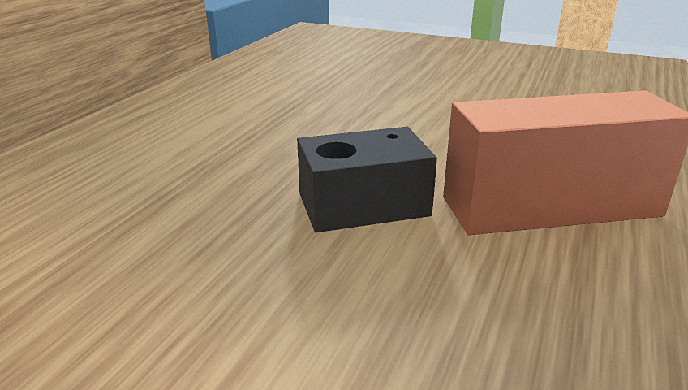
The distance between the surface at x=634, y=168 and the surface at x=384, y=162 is 16 cm.
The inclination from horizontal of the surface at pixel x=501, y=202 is 90°.
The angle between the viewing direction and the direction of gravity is 61°.
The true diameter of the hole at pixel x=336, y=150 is 3 cm.
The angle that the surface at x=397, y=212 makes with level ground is 90°.
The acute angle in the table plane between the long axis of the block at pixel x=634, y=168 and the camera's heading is 81°.
